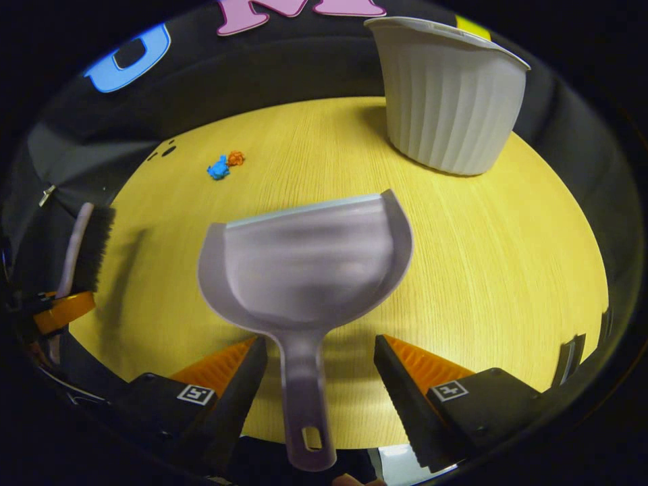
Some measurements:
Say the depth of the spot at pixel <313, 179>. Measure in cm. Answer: 27.4 cm
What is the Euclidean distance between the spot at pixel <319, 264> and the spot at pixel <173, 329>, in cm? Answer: 19.2 cm
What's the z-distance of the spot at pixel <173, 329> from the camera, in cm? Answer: 18.6 cm
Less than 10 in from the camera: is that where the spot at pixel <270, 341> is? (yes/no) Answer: Yes
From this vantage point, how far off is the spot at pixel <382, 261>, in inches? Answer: 7.6 in
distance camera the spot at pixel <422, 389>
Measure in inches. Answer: 2.8 in
